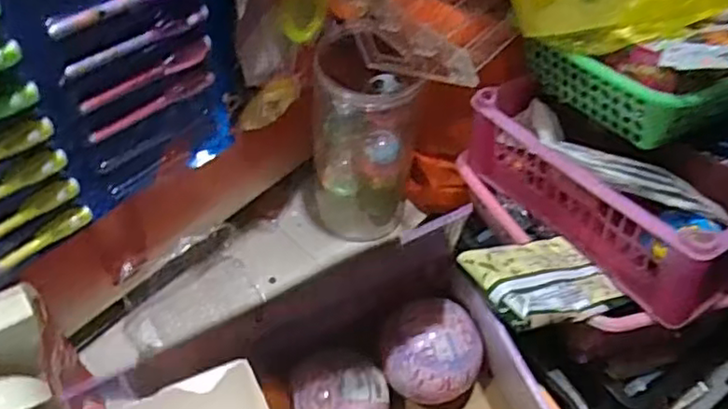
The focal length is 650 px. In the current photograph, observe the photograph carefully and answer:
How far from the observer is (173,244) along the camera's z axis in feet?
2.52

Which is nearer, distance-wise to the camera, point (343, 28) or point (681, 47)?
point (681, 47)

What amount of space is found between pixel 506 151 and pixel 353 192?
0.699 ft

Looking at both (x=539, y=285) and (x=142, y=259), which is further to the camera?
(x=142, y=259)

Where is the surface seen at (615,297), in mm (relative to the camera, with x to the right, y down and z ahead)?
(232, 86, 599)

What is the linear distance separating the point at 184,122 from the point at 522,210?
0.37 metres

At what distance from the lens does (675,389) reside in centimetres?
77.4

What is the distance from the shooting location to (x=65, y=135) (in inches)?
21.41

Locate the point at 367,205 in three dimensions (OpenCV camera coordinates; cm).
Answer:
(0.4, 0.2, 85.5)

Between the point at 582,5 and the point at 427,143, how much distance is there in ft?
0.99

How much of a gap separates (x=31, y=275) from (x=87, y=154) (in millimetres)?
125

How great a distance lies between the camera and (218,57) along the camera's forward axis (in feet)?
2.02

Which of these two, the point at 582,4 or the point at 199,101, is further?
the point at 199,101

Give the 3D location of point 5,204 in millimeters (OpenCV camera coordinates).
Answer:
(-301, 0, 545)

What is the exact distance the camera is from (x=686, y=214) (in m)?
0.56

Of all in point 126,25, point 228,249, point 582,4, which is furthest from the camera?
point 228,249

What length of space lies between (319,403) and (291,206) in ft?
1.27

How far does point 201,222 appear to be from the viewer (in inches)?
30.96

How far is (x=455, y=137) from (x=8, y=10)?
51.7 centimetres

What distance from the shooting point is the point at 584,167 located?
0.60 metres

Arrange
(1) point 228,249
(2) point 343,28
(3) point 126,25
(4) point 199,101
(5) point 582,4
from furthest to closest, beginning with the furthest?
(1) point 228,249
(2) point 343,28
(4) point 199,101
(5) point 582,4
(3) point 126,25

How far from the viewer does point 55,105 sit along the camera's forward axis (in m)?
0.52

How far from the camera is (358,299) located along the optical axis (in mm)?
591
